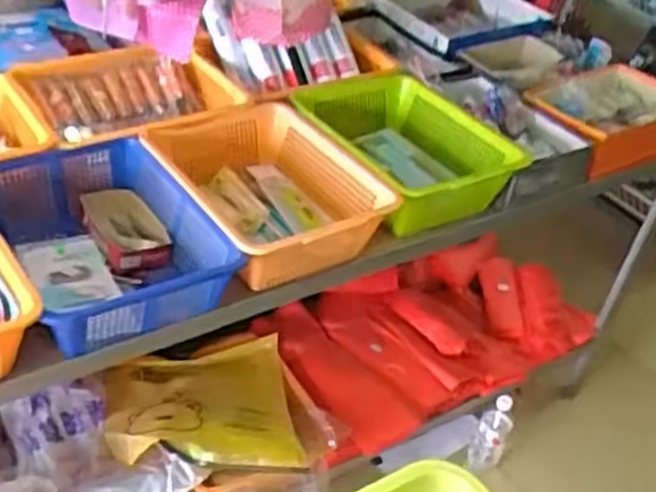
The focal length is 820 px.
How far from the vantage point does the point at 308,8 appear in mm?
1298

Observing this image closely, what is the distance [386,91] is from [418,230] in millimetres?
347

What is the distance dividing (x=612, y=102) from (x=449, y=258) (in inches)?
21.15

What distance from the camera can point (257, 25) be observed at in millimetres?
1288

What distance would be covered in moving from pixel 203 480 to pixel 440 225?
0.597 meters

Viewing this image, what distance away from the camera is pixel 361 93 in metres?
1.561

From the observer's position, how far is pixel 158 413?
1.463m

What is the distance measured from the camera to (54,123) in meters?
1.500

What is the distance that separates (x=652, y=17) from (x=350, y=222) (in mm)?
1812

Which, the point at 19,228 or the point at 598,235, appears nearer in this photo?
the point at 19,228

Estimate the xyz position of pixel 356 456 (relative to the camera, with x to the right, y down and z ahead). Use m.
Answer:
(0.054, 0.408, 1.588)

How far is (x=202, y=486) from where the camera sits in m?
1.403

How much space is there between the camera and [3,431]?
1.518m

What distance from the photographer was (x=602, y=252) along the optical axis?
2.041 m

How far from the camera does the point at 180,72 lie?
1.497 metres

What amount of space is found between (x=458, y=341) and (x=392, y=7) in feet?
2.572

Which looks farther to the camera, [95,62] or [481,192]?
[95,62]

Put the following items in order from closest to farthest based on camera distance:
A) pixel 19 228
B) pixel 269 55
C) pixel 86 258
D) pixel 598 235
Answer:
pixel 86 258 → pixel 19 228 → pixel 269 55 → pixel 598 235

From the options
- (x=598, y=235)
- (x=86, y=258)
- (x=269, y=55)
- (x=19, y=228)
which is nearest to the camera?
(x=86, y=258)

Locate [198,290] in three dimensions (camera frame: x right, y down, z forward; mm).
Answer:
(-169, 58, 1061)

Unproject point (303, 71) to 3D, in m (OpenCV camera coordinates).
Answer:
(-0.048, -0.339, 1.590)

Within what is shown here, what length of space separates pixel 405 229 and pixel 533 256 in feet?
2.903

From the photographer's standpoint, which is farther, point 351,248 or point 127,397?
point 127,397
